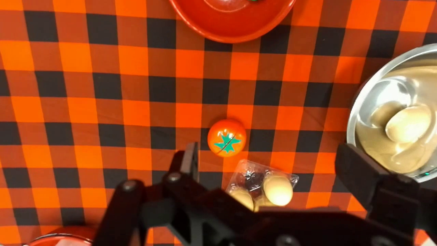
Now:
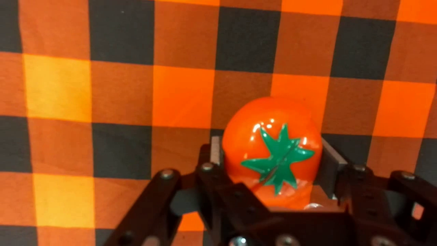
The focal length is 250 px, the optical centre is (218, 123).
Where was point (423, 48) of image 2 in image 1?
[296, 91]
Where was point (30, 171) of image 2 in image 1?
[125, 146]
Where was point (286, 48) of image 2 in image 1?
[233, 93]
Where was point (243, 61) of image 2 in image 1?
[214, 99]
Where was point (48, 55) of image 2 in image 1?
[131, 99]
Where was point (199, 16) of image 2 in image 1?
[194, 81]
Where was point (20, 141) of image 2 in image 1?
[120, 134]
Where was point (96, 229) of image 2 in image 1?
[152, 171]
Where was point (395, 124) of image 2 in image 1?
[285, 124]
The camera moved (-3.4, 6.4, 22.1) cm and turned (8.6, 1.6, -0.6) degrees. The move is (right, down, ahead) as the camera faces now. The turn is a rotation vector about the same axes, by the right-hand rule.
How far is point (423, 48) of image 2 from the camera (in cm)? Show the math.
Same point in image 1: (296, 91)
Lens distortion: small
Without the rotation = (296, 91) rotated by (-8.6, -1.6, 0.6) degrees = (288, 130)
Disparity in x = 288 - 423 = -135 px
Pixels from centre = 288 - 218 = 70 px
Depth = (focal length * move right - pixels from centre * move ahead) / disparity = (250 * (-3.4) - 70 * 22.1) / (-135) = (-850 - 1547) / (-135) = -2397 / (-135) = 17.8 cm
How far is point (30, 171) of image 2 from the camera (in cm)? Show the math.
Same point in image 1: (125, 146)
Lens distortion: small
Without the rotation = (125, 146) rotated by (-8.6, -1.6, 0.6) degrees = (114, 184)
Disparity in x = 114 - 30 = 84 px
Pixels from centre = 114 - 218 = -104 px
Depth = (focal length * move right - pixels from centre * move ahead) / disparity = (250 * (-3.4) - (-104) * 22.1) / 84 = (-850 - (-2298.4)) / 84 = 1448.4 / 84 = 17.2 cm
